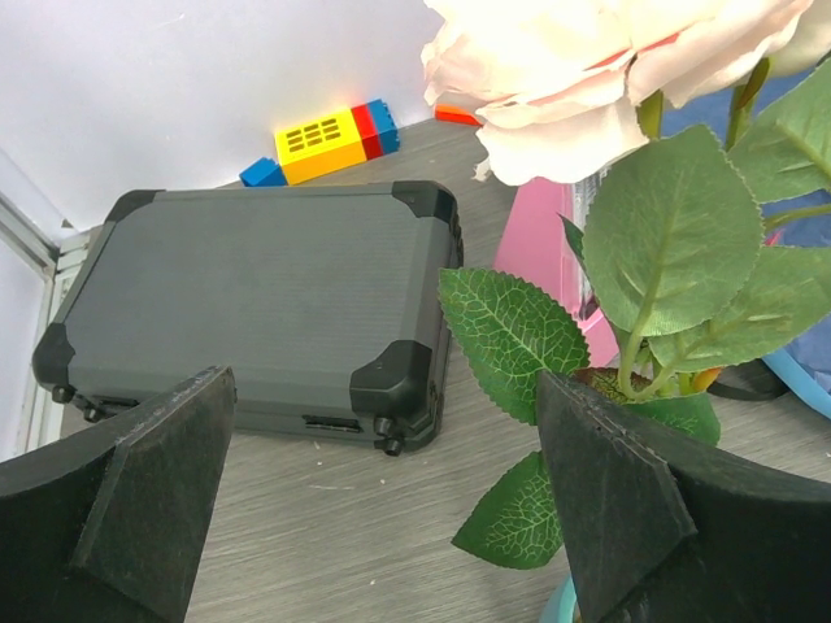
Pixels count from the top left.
the grey case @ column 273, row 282 approach depth from the fingertips ... 22.5 cm
the grey case side-to-side offset from the jaws ... left 9.2 cm
